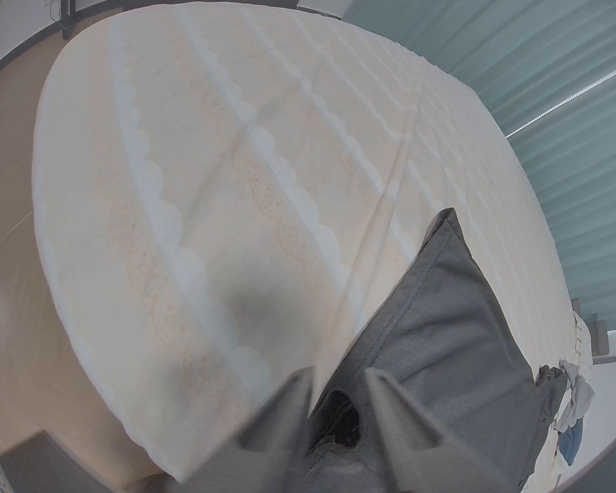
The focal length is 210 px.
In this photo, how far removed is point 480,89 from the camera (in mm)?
895

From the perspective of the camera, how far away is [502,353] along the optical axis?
0.518 ft

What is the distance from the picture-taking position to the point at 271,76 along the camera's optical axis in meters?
0.168

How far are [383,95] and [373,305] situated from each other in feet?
0.885

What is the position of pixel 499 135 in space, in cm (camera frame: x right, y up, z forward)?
(76.5, 48.2, 61.3)

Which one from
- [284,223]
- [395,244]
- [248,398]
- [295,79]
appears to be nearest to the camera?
[248,398]

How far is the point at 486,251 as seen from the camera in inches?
8.74

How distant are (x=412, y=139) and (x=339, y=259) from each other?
0.646 ft

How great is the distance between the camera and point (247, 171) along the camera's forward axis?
0.129 m

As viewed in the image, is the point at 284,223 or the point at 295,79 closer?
the point at 284,223

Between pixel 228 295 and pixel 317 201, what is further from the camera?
pixel 317 201

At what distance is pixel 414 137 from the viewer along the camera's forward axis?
0.231 metres

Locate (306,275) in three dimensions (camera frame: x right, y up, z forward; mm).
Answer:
(-1, -17, 123)

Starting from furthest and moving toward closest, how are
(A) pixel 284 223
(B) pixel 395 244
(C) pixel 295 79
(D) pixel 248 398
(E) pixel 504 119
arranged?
(E) pixel 504 119 → (C) pixel 295 79 → (B) pixel 395 244 → (A) pixel 284 223 → (D) pixel 248 398

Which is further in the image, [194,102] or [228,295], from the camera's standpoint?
[194,102]

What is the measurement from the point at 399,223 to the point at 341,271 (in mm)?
75

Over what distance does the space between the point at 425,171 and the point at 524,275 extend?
30.6cm

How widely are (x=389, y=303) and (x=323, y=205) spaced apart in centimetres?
8.1

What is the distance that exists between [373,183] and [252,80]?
5.45 inches

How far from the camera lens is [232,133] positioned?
13.4 cm

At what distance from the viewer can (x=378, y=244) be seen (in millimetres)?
148

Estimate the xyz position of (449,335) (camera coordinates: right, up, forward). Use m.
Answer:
(0.112, -0.070, 0.138)

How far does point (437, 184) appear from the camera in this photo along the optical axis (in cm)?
21.7
